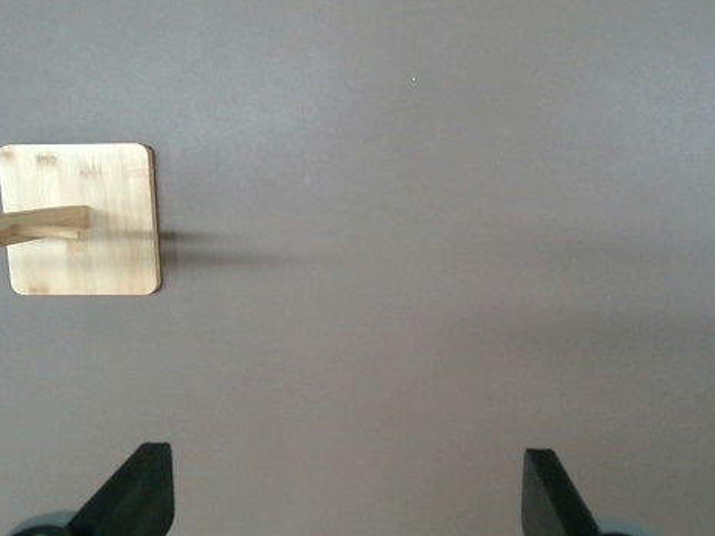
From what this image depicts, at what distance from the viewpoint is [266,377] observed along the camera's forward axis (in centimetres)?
66.6

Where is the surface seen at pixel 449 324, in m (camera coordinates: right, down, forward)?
(0.100, 0.061, 0.643)

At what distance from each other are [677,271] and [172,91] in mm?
563

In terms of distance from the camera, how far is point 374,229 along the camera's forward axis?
0.631 m

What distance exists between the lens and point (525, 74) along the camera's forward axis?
1.950 feet

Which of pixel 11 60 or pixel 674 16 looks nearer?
pixel 674 16

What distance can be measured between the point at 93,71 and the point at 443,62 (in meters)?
0.362

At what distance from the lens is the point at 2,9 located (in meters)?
0.619

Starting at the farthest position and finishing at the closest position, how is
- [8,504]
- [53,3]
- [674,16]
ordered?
1. [8,504]
2. [53,3]
3. [674,16]

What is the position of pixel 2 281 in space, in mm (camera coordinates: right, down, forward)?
(-388, 15, 668)

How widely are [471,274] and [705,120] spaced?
28.7 cm

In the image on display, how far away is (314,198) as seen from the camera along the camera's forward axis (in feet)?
2.067

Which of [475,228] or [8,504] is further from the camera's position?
[8,504]

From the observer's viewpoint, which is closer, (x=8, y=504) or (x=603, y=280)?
(x=603, y=280)

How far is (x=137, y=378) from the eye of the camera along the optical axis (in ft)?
2.219

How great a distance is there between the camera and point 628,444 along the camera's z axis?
2.137ft

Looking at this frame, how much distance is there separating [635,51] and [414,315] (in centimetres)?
35.4

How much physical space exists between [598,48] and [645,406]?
1.269 ft

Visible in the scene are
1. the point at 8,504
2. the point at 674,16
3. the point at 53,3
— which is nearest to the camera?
the point at 674,16

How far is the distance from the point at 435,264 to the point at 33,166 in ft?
1.429

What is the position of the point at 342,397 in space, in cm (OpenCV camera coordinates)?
(-1.6, 14.3, 66.4)

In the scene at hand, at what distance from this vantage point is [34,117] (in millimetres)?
635

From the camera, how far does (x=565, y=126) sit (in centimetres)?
60.0
